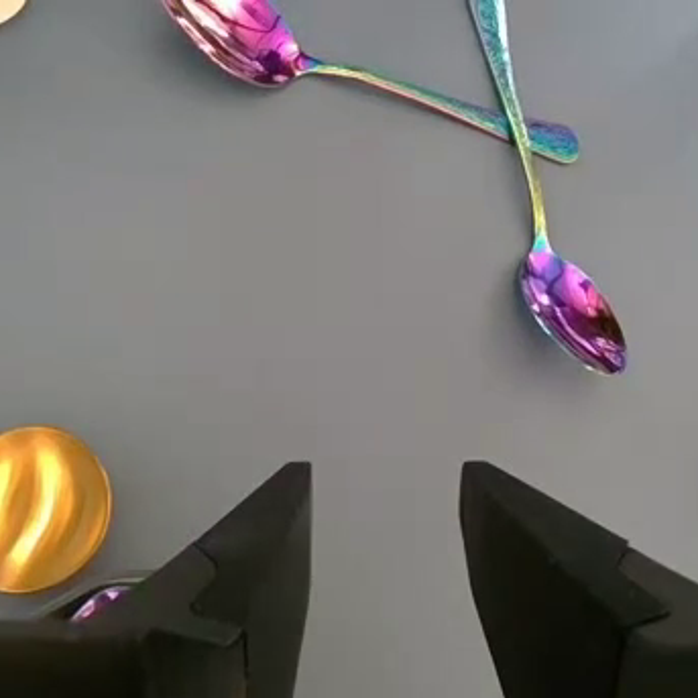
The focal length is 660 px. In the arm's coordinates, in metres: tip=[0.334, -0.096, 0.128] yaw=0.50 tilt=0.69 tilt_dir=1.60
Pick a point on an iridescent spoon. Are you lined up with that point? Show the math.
Iridescent spoon: pixel (233, 37)
Spot straight below the gripper: (219, 517)
Offset right in the image ≈ -0.008 m (as if seen from straight overhead; perspective puts the point's pixel right of the landing spot)
Offset up in the image ≈ 0.174 m
Image right, in the arm's axes = (cos(yaw), sin(yaw)) = (cos(0.50), sin(0.50)) = (0.878, 0.479)
Image up, in the arm's axes = (-sin(yaw), cos(yaw)) = (-0.479, 0.878)
Move = offset right × image right + offset up × image up = -0.008 × (0.878, 0.479) + 0.174 × (-0.479, 0.878) = (-0.090, 0.149) m
New position = tip + move = (0.334, -0.096) + (-0.090, 0.149) = (0.244, 0.053) m
Distance to move = √((-0.090)² + 0.149²) = 0.174 m
Lined up (within 0.02 m)? 0.174 ≥ 0.02, so no
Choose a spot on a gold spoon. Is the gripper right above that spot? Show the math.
Gold spoon: pixel (21, 501)
Spot straight below the gripper: (219, 517)
Offset right in the image ≈ -0.063 m
Offset up in the image ≈ 0.003 m
Image right, in the arm's axes = (cos(yaw), sin(yaw)) = (cos(0.50), sin(0.50)) = (0.878, 0.479)
Image up, in the arm's axes = (-sin(yaw), cos(yaw)) = (-0.479, 0.878)
Move = offset right × image right + offset up × image up = -0.063 × (0.878, 0.479) + 0.003 × (-0.479, 0.878) = (-0.057, -0.028) m
New position = tip + move = (0.334, -0.096) + (-0.057, -0.028) = (0.277, -0.124) m
Distance to move = √((-0.057)² + (-0.028)²) = 0.064 m
Lined up (within 0.02 m)? 0.064 ≥ 0.02, so no
